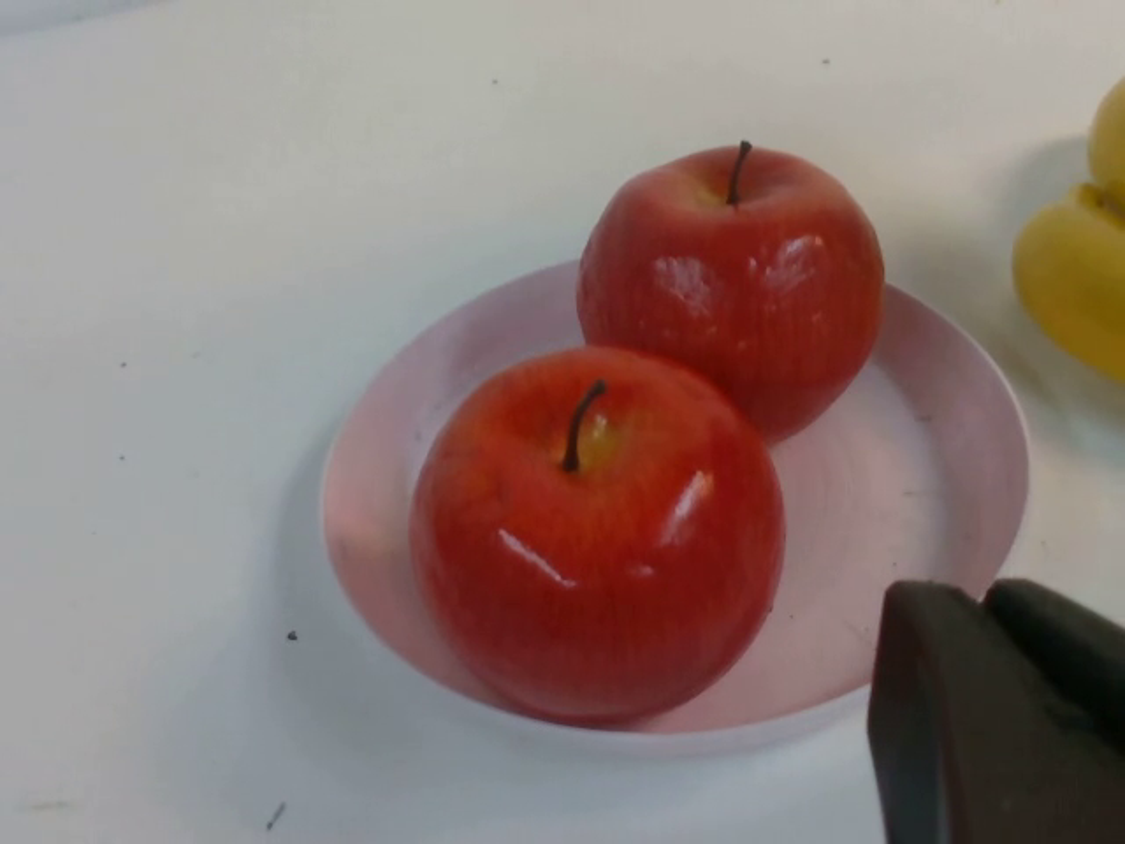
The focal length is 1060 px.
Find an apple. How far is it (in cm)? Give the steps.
Location: (600, 517)
Edge pixels: (465, 401), (729, 665)
Size in the image = √((729 − 465)² + (665 − 401)²) = 373 px
Real size ≈ 8.0 cm
Distance = focal length × real size / size in the image = 1060 × 8.0 / 373 = 22.7 cm
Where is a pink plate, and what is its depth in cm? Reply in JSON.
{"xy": [904, 484], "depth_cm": 28.9}
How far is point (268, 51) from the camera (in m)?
0.576
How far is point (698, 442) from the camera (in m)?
0.217
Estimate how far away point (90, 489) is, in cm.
33.6
